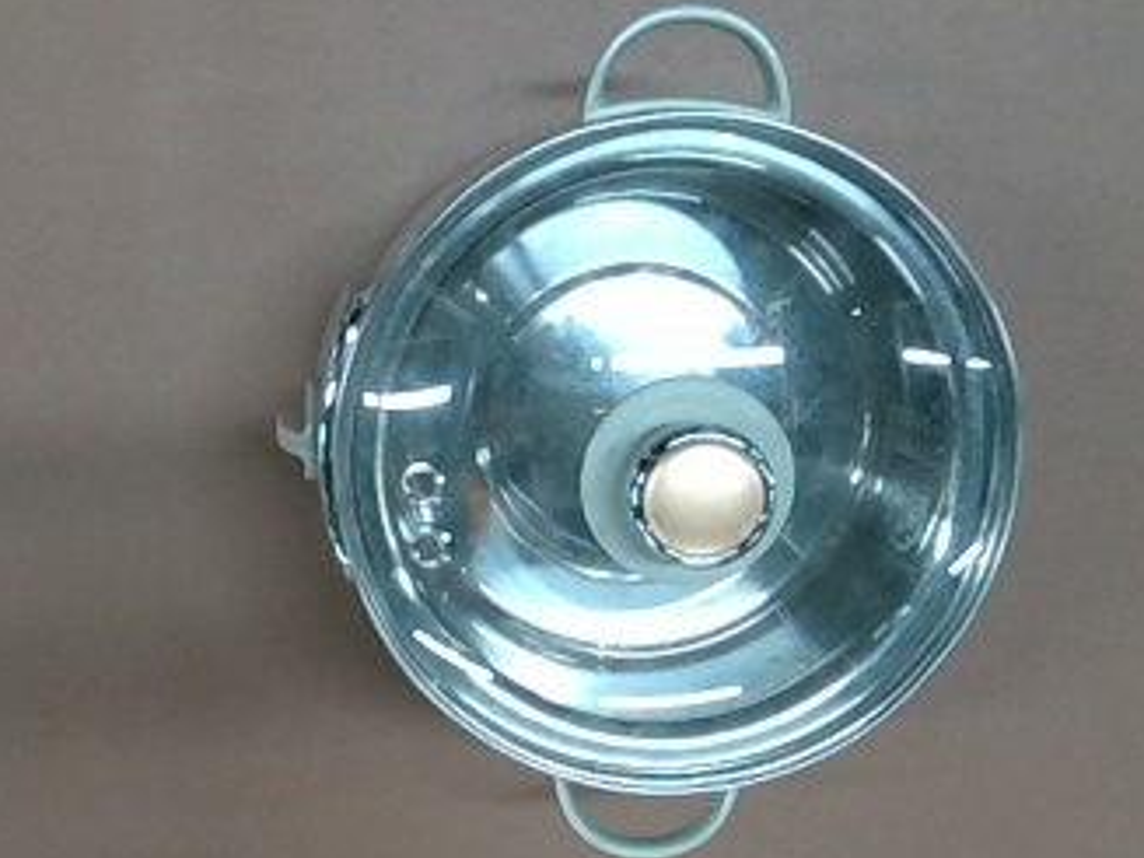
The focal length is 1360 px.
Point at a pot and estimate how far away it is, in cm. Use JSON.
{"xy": [669, 492], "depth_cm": 42.0}
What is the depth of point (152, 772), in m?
0.632
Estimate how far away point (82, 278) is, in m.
0.588
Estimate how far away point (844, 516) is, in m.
0.546
